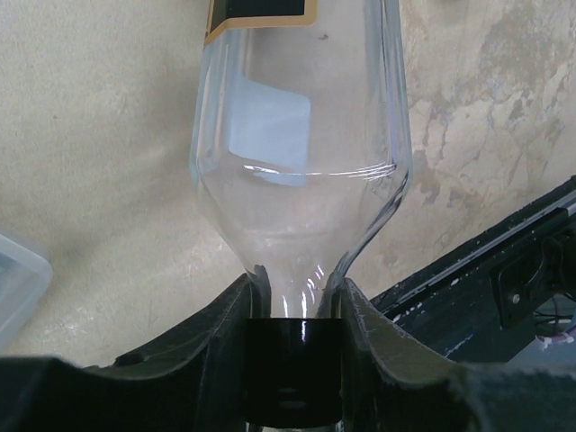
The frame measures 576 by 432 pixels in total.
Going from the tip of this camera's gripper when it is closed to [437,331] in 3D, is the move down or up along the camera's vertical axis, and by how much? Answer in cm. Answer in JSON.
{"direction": "down", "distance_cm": 7.8}

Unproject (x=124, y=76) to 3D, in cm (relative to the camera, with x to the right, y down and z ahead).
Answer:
(-8.3, -7.1, 20.6)

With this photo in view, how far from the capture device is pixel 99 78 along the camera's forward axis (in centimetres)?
20.1

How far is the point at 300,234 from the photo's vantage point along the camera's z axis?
11.9 centimetres

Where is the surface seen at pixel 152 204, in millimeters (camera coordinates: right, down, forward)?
(-75, -6, 223)

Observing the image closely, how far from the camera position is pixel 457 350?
0.347 metres

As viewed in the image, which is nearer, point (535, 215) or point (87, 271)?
point (87, 271)

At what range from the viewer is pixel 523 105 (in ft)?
1.115

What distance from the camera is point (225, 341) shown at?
84 mm

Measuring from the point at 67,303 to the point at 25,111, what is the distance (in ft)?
0.324

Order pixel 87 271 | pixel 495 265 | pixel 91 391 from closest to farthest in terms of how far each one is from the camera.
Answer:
pixel 91 391 < pixel 87 271 < pixel 495 265

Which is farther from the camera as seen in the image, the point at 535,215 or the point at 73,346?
the point at 535,215

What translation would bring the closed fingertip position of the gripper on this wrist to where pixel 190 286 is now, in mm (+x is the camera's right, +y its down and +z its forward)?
(-63, 18, 92)

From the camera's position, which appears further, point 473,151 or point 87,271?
point 473,151

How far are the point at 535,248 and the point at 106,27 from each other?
40.1cm

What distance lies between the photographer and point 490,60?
1.026ft

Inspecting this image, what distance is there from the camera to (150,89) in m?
0.212

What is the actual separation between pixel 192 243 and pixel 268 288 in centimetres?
12.6

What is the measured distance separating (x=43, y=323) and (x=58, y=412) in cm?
21.1

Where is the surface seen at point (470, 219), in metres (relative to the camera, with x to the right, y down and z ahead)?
(0.164, 0.003, 0.336)

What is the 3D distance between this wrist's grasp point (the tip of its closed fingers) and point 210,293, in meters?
0.114

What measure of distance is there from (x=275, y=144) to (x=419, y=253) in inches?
9.29

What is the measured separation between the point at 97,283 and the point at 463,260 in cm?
29.1

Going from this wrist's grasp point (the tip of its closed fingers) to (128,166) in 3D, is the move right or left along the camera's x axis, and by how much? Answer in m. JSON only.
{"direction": "left", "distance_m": 0.089}

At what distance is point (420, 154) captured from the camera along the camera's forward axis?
0.298m

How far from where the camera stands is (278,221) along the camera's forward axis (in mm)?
118

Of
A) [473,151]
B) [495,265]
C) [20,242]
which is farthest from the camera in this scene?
[495,265]
